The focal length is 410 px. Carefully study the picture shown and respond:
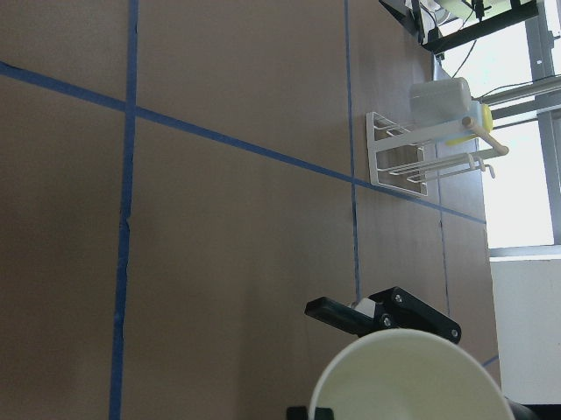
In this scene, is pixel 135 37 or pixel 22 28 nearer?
pixel 22 28

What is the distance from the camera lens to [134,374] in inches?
13.61

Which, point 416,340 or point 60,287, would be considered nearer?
point 416,340

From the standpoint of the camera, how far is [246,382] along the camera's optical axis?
0.44m

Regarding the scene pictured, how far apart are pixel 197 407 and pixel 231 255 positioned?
153mm

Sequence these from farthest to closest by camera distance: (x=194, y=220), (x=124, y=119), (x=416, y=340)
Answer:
1. (x=194, y=220)
2. (x=124, y=119)
3. (x=416, y=340)

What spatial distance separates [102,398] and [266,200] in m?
0.27

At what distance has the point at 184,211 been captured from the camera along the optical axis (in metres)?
0.41

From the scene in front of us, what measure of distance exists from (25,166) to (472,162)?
619 mm

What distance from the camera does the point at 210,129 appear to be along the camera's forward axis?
0.44 meters

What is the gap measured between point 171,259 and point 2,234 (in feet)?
0.46

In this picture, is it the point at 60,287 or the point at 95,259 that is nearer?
the point at 60,287

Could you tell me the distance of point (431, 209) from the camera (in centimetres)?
92.1

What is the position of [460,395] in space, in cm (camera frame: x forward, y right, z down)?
(23.2, 10.2, 10.5)

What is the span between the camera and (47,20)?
0.33 m

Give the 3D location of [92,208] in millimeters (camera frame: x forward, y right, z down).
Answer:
(335, -155, -3)

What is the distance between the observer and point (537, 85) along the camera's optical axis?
1216mm

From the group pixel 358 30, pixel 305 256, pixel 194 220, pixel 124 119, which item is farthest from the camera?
pixel 358 30

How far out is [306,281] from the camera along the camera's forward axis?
54.1 centimetres

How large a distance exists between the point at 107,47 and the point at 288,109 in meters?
0.25

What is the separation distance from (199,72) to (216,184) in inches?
4.82

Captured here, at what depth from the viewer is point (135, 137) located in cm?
37.3

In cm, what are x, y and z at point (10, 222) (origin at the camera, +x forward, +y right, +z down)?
(28.9, -19.2, 0.7)
